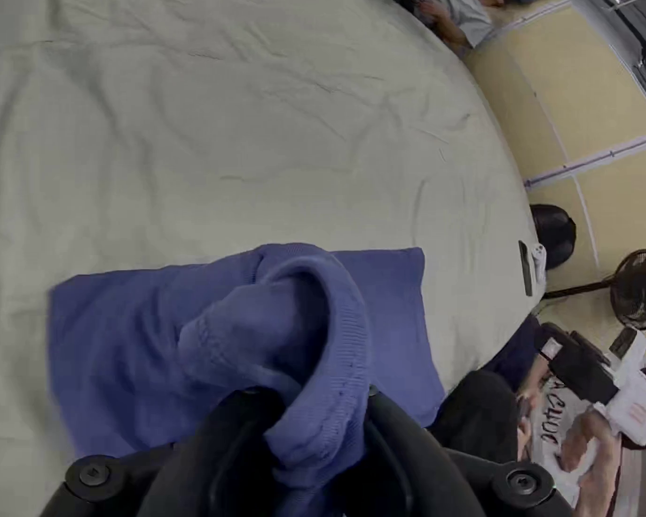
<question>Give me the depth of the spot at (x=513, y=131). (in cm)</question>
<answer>113.4 cm</answer>
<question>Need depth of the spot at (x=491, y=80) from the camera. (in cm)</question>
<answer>116.8 cm</answer>
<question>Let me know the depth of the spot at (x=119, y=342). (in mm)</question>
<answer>114 mm</answer>
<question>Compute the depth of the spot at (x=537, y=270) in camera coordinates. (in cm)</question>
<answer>73.9 cm</answer>
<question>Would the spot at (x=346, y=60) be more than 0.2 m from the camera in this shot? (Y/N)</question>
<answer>Y</answer>
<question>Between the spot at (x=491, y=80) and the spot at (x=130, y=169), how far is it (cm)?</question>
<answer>183.8 cm</answer>
